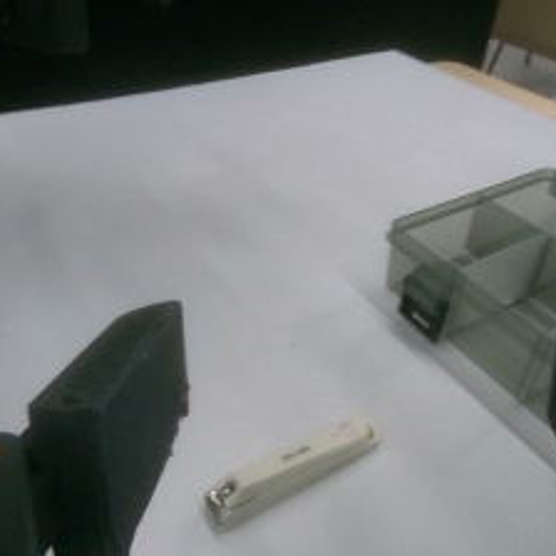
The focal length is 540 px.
Q1. Ignore everything else; how wide is the clipper at (291, 470)? (in mm)
A1. 16

Q2. Estimate the physical length of the clipper at (291, 470) from the picture. (in mm)
A2. 69

